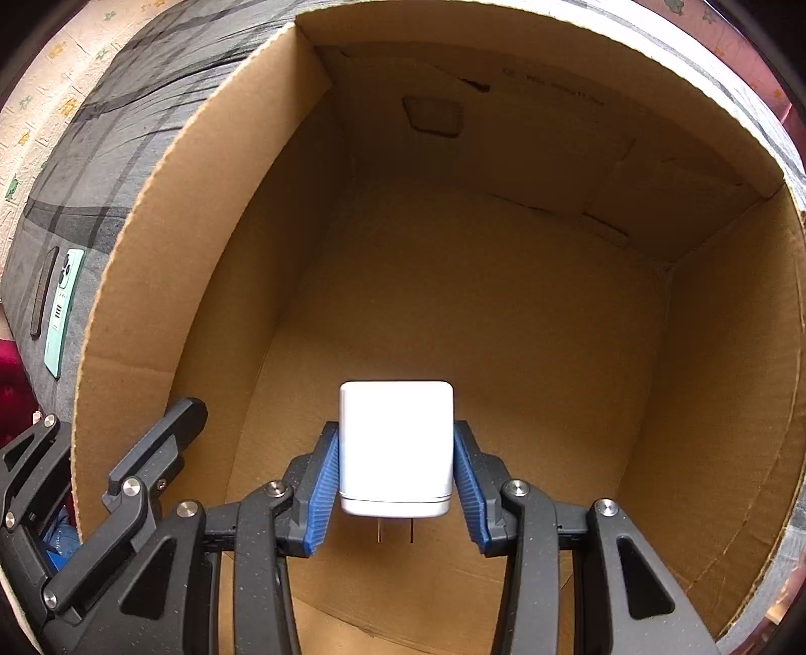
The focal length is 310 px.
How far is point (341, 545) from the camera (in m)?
0.144
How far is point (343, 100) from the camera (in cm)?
11.6
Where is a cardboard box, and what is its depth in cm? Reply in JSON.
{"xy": [502, 203], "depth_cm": 15.2}
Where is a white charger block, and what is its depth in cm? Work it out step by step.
Location: (396, 428)
Endpoints: (339, 449), (453, 449)
Apparent size = 453 − 339 = 114 px
Real size ≈ 4.0 cm
Distance = focal length × real size / apparent size = 310 × 4.0 / 114 = 10.9 cm
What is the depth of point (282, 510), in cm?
7.4
